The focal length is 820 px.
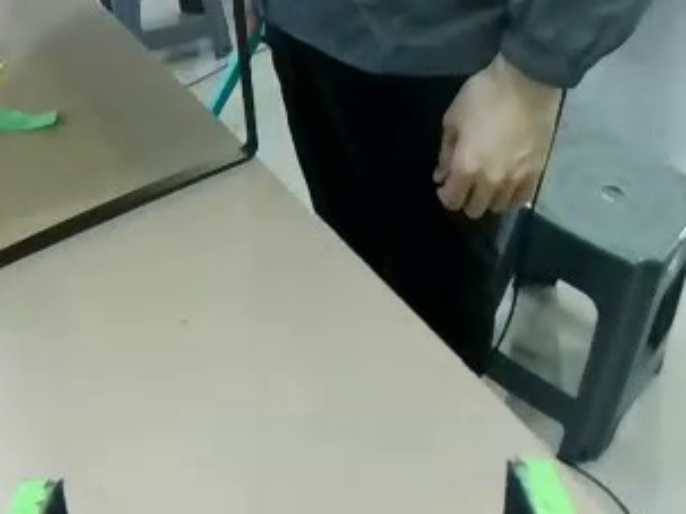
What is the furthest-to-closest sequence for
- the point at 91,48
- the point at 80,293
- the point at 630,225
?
the point at 630,225
the point at 91,48
the point at 80,293

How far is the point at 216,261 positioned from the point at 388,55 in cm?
28.3

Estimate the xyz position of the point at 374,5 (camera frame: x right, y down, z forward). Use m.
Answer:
(0.027, -0.195, 0.615)

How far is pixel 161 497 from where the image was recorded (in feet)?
1.07

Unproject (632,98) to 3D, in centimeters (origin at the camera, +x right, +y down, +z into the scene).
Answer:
(73.3, -39.3, 194.1)

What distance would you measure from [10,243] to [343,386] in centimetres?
20.9

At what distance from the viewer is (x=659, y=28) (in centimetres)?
221.2

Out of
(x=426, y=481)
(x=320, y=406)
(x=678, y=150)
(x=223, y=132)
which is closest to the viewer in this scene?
(x=426, y=481)

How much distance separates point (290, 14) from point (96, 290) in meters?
0.35

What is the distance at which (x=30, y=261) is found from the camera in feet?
1.39

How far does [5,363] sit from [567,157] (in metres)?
0.97

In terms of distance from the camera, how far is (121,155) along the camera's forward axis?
1.618 ft

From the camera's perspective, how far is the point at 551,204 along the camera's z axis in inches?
43.45

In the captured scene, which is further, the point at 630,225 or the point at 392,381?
the point at 630,225

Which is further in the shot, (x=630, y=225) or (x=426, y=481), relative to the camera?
(x=630, y=225)

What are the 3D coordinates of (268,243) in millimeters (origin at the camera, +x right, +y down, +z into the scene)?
(-40, -7, 435)

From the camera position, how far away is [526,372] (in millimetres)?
1243

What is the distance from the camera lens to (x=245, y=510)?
1.058ft

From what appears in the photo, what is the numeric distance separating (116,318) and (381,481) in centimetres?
15.7

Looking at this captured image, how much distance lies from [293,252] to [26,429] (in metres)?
0.17

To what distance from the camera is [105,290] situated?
408 mm

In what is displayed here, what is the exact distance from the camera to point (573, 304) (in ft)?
4.55

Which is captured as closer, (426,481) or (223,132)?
(426,481)
